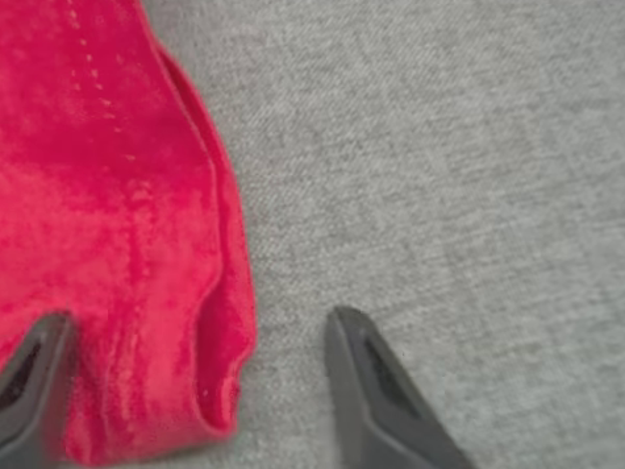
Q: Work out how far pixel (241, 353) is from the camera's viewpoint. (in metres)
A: It's roughly 0.090 m from the lens.
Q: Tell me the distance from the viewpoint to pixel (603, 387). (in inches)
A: I'd say 3.6 in.
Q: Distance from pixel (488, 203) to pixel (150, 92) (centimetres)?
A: Around 5.4 cm, point to point.
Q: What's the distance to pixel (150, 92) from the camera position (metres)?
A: Somewhere near 0.100 m.
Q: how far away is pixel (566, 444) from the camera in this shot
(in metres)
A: Approximately 0.088 m.
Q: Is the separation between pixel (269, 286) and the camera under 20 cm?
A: yes
